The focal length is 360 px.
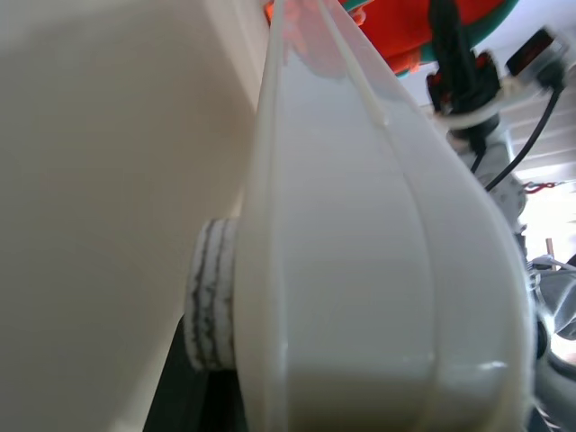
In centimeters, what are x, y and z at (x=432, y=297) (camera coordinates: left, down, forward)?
(-2.4, 1.3, 5.8)

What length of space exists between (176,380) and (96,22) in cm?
8.5

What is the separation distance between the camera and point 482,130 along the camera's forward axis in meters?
0.339

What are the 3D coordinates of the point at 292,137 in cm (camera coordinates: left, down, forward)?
(-0.1, -1.6, 7.2)

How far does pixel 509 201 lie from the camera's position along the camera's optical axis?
328mm

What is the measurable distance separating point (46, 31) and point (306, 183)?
0.063 meters

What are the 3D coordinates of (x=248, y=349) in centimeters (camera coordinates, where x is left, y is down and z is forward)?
(0.7, 2.3, 6.0)

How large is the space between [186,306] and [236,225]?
1.7 centimetres

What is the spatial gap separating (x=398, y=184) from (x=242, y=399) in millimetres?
48

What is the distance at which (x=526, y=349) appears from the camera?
0.056 metres

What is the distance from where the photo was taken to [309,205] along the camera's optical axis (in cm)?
6.2

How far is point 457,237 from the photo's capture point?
62 millimetres

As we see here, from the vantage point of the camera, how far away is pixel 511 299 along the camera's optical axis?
5.7 centimetres

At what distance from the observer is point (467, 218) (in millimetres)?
63

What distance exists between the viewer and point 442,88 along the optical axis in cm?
34.2

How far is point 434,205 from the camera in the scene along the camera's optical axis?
0.210 ft

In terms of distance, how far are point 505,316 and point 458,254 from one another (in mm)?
12

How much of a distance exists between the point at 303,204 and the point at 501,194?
0.334 metres
